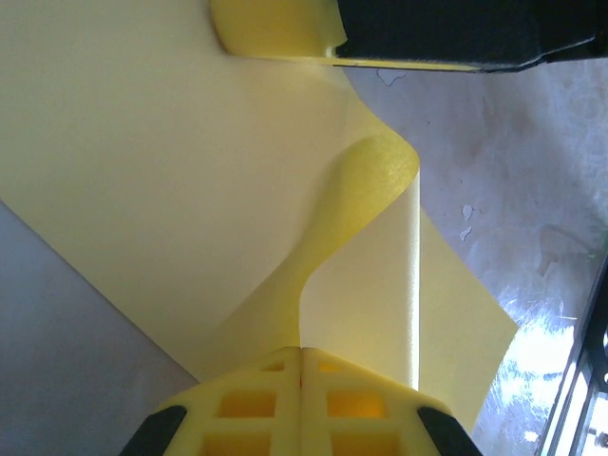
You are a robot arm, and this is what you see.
Question: I want to know how far pixel [279, 205] is from the camera. Answer in a sentence.
Answer: The range from the camera to pixel [279, 205] is 10.6cm.

Question: I want to know how far pixel [253, 48] is from the camera. Answer in a sentence.
Answer: The range from the camera to pixel [253, 48] is 8.8cm.

Question: I want to know how far pixel [145, 205] is from the camera. Answer in a sentence.
Answer: The range from the camera to pixel [145, 205] is 8.3cm.

Question: I want to know how far pixel [182, 414] is from the camera. Answer in a sentence.
Answer: The range from the camera to pixel [182, 414] is 6.2cm.

Question: I want to know how far pixel [286, 120] is from the camera. Answer in a sentence.
Answer: The range from the camera to pixel [286, 120] is 10.8cm.

Question: I want to know how far pixel [29, 351] is from the camera. Answer in a sentence.
Answer: The range from the camera to pixel [29, 351] is 6.9cm.

